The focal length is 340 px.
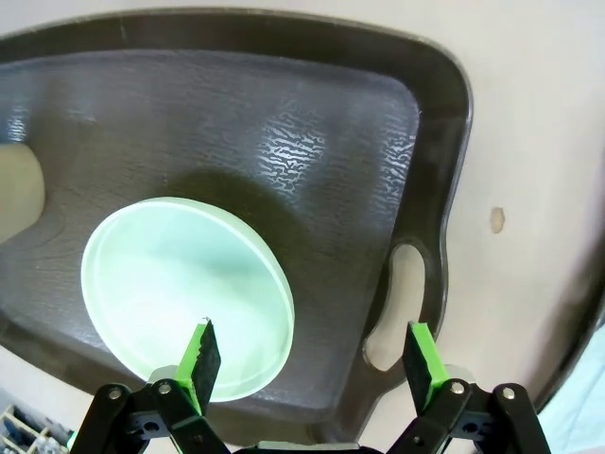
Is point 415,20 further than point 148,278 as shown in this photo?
No

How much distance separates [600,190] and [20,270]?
45.9 cm

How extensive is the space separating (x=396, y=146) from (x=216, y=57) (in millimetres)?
107

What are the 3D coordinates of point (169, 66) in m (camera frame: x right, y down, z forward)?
(-0.075, -0.094, 0.167)

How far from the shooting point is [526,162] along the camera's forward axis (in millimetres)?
167

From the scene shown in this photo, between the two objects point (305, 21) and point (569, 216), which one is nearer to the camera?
point (305, 21)

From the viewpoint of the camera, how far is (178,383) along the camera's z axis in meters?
0.097

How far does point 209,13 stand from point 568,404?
384mm

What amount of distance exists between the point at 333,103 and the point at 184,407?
15.0 centimetres

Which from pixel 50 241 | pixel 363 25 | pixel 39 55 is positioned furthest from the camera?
pixel 50 241

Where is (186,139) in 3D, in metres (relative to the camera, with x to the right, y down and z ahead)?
(-0.066, -0.053, 0.180)

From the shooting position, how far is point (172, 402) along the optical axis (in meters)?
0.089

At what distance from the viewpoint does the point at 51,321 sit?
24.8cm

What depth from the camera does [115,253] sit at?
0.535 feet

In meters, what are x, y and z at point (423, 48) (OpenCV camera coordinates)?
(0.053, -0.082, 0.131)

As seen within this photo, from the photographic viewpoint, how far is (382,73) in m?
0.157

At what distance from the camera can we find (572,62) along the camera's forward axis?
142 mm

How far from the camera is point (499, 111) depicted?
0.525 feet

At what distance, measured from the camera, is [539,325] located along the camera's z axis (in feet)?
0.664

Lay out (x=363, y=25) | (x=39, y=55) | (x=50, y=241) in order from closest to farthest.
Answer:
(x=363, y=25)
(x=39, y=55)
(x=50, y=241)

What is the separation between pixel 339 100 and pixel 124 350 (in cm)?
18.1

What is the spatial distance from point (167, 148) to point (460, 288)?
19.5 centimetres

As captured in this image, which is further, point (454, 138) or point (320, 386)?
point (320, 386)
